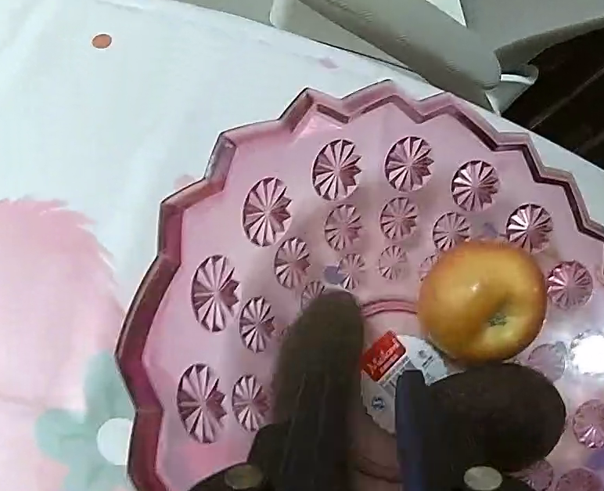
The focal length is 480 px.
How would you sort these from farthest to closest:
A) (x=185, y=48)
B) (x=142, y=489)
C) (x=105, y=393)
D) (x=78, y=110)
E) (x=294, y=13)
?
(x=294, y=13)
(x=185, y=48)
(x=78, y=110)
(x=105, y=393)
(x=142, y=489)

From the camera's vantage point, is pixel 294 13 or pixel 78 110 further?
pixel 294 13

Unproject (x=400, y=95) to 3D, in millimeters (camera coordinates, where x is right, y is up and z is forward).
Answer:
(46, 72, 221)

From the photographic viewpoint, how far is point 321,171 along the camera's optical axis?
218 mm

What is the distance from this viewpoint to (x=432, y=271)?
22.1 centimetres

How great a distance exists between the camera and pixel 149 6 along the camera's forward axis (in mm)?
278

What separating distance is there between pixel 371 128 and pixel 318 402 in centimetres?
15.3

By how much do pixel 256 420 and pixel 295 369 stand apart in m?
0.029

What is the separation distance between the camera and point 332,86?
302 mm

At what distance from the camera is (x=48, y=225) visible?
0.694 feet

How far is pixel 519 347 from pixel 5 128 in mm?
289

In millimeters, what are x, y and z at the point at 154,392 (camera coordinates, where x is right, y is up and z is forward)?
(-47, -46, 142)

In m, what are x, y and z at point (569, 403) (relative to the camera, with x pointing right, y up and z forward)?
(0.152, -0.091, 0.235)

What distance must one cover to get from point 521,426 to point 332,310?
10.6 centimetres

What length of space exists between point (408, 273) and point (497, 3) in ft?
1.357

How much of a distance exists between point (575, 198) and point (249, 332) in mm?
193

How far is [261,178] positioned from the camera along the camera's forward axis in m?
0.196

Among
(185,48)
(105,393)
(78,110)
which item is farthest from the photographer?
(185,48)

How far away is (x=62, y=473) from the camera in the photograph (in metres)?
0.174

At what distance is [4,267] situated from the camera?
197 millimetres

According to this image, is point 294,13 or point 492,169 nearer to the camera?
point 492,169

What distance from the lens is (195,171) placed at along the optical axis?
0.248m
